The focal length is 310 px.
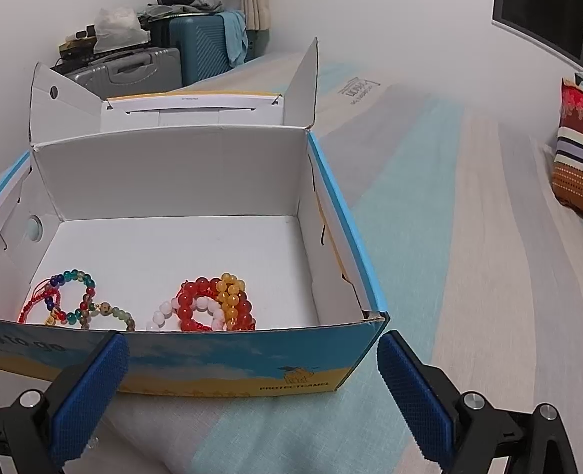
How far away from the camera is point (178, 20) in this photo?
0.868m

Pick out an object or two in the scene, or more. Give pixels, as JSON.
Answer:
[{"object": "small green bead bracelet", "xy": [108, 314]}]

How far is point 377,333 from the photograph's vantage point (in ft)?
0.547

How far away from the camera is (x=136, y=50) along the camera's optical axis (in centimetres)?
81.9

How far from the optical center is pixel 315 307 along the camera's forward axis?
0.972ft

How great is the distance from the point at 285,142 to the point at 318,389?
0.805 ft

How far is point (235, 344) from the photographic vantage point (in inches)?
6.00

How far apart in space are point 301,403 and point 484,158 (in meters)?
0.804

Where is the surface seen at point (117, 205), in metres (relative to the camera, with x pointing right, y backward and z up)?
(-0.216, -0.342, 0.041)

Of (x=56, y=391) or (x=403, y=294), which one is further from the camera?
(x=403, y=294)

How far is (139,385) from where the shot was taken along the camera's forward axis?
0.609ft

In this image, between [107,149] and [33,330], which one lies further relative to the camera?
[107,149]

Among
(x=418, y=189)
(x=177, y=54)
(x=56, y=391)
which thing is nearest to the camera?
(x=56, y=391)

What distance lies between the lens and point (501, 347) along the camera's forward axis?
0.884 feet

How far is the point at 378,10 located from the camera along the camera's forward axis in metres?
0.973

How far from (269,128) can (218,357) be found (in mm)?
237

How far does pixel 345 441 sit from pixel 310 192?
0.763 ft

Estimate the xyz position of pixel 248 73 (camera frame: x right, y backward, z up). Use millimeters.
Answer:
(-140, -991, 587)
